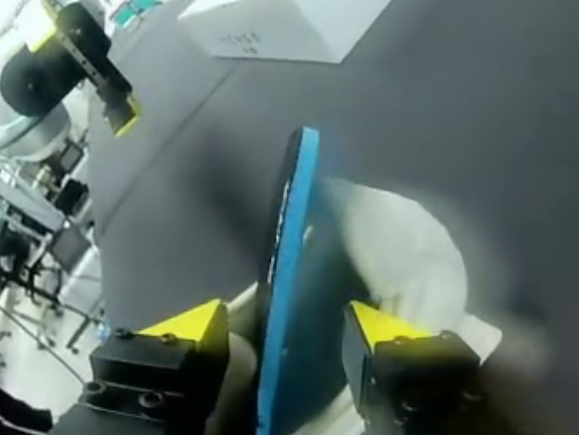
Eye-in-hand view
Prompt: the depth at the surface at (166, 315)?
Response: 0.341 metres

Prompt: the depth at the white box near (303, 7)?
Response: 0.318 metres

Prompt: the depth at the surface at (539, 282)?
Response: 0.161 metres

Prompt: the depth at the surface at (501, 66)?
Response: 0.234 metres

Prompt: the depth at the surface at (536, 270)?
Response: 0.165 metres

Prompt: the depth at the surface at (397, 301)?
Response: 0.133 metres

